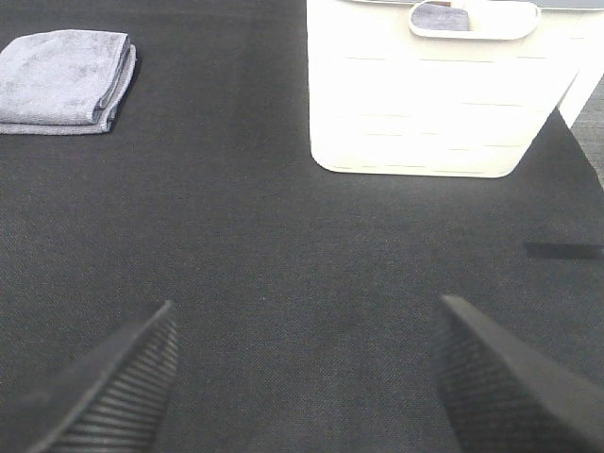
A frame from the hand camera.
### depth check: the spot at pixel (152, 235) beyond the spot at pixel (192, 342)? Answer yes or no.
yes

### Check which of the spot at pixel (482, 125) and the spot at pixel (270, 410) is farther from the camera. Answer in a sentence.
Between the spot at pixel (482, 125) and the spot at pixel (270, 410), the one lying at greater depth is the spot at pixel (482, 125).

### The spot at pixel (192, 342) from the spot at pixel (152, 235), distance (cm)? Round it. Answer in a sentence.
The direct distance between the spot at pixel (192, 342) and the spot at pixel (152, 235) works out to 12cm.

### So how far is the spot at pixel (270, 410) from the spot at pixel (310, 235) (cm)? Round it. Answer in a sentence.
A string stretched from the spot at pixel (270, 410) to the spot at pixel (310, 235) would measure 16cm.

### Work out how far the spot at pixel (482, 125) is from the spot at pixel (382, 233). Report lengths in cm. Round it. Answer in a sentence.
The Euclidean distance from the spot at pixel (482, 125) to the spot at pixel (382, 233) measures 13cm.

### the depth at the spot at pixel (192, 283) (cm)? Round it. Answer in a sentence.
The z-distance from the camera to the spot at pixel (192, 283) is 40cm.

### Tell me if the spot at pixel (382, 233) is nearer to the camera than 100cm. Answer yes or no.
yes

### From the camera's point of view, is the spot at pixel (310, 235) more than 20cm away? Answer yes or no.
yes

